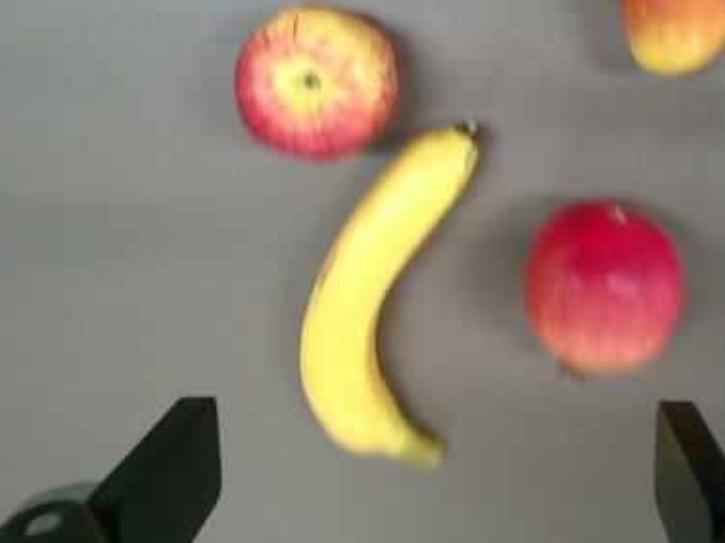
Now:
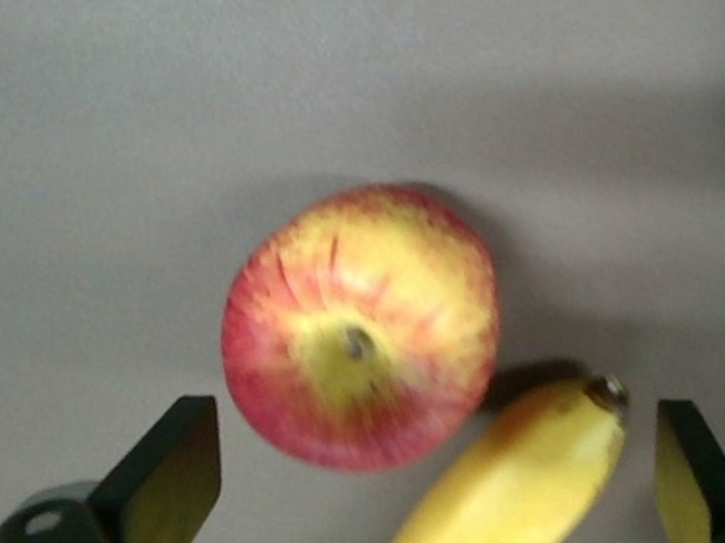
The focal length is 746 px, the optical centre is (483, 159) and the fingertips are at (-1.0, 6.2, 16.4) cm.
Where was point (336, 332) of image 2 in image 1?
[298, 72]
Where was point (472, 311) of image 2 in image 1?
[374, 60]
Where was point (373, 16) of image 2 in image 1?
out of view
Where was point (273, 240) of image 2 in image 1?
[262, 25]
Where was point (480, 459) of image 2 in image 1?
[391, 171]
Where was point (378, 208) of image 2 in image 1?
[321, 7]
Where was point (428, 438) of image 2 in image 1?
[352, 135]
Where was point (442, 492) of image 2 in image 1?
[369, 194]
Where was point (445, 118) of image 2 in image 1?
out of view
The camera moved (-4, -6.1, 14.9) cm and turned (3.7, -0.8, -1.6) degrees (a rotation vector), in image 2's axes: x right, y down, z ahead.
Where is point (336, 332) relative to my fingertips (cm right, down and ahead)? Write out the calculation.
Same point in image 1: (298, 72)
Lens distortion: small
With the camera's turn undone = (298, 72) rotated by (-3.7, 0.8, 1.6) degrees = (312, 116)
Parallax in y = 116 − 332 = -216 px
Pixels from centre = 116 − 159 = -43 px
Depth = (focal length × move down − pixels from centre × move ahead) ÷ parallax = (746 × (-6.1) − (-43) × 14.9) ÷ (-216) = (-4550.6 − (-640.7)) ÷ (-216) = -3909.9 ÷ (-216) = 18.1 cm
Right of the camera = (x − centre x) × depth ÷ focal length = (336 − 483) × 18.1 ÷ 746 = -3.6 cm
Down from the camera = (y − centre y) × depth ÷ focal length = (332 − 159) × 18.1 ÷ 746 = 4.2 cm
From the fingertips = (right, down, depth) − fingertips = (-3.6, 4.2, 18.1) − (-1.0, 6.2, 16.4) = (-2.6, -2.0, 1.7) cm
Would the fingertips close on that exact spot? no
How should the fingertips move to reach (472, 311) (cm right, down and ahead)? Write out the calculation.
Same point in image 1: (374, 60)
Lens distortion: small
With the camera's turn undone = (374, 60) rotated by (-3.7, 0.8, 1.6) degrees = (387, 106)
Parallax in y = 106 − 311 = -205 px
Pixels from centre = 106 − 159 = -53 px
Depth = (focal length × move down − pixels from centre × move ahead) ÷ parallax = (746 × (-6.1) − (-53) × 14.9) ÷ (-205) = (-4550.6 − (-789.7)) ÷ (-205) = -3760.9 ÷ (-205) = 18.3 cm
Right of the camera = (x − centre x) × depth ÷ focal length = (472 − 483) × 18.3 ÷ 746 = -0.3 cm
Down from the camera = (y − centre y) × depth ÷ focal length = (311 − 159) × 18.3 ÷ 746 = 3.7 cm
From the fingertips = (right, down, depth) − fingertips = (-0.3, 3.7, 18.3) − (-1.0, 6.2, 16.4) = (0.7, -2.5, 1.9) cm
Would the fingertips close on that exact spot? no
